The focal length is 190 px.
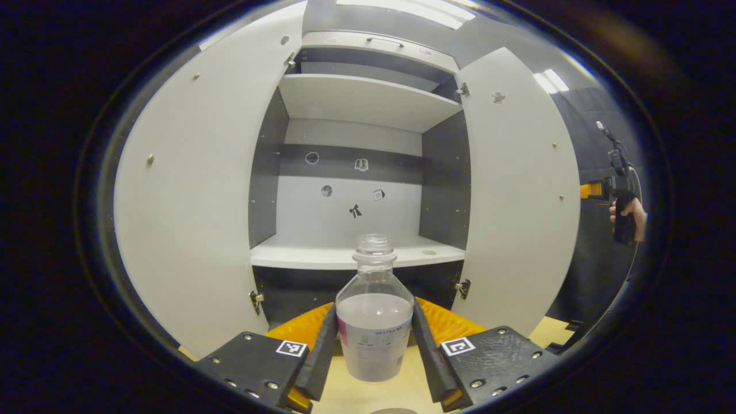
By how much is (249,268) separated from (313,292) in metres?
0.323

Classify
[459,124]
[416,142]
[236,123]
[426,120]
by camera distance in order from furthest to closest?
[416,142] > [426,120] > [459,124] > [236,123]

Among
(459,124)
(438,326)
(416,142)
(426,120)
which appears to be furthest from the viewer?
(416,142)

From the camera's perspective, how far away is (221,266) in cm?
16.8

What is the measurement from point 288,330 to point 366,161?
58.9cm

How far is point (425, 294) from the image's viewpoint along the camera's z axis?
1.748ft

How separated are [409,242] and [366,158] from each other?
34.4cm

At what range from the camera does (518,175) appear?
255 mm

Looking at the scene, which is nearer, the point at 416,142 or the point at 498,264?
the point at 498,264

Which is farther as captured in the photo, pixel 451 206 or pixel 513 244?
pixel 451 206

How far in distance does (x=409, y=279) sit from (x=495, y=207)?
17.59 inches

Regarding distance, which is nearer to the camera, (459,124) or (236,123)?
(236,123)

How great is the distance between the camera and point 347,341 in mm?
109

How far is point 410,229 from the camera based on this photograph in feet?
2.181

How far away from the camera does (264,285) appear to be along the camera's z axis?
0.355 metres

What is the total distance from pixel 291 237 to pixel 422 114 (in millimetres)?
608

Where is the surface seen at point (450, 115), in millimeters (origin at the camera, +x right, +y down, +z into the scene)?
(261, -338, 466)

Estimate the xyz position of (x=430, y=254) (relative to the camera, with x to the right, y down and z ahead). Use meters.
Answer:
(0.147, 0.117, 0.398)

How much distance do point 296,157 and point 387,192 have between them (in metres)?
0.341

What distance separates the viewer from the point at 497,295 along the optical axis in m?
0.271

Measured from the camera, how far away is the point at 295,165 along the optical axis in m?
0.553

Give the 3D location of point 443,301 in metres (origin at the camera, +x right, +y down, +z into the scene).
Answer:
(0.221, 0.304, 0.444)

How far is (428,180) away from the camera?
614mm
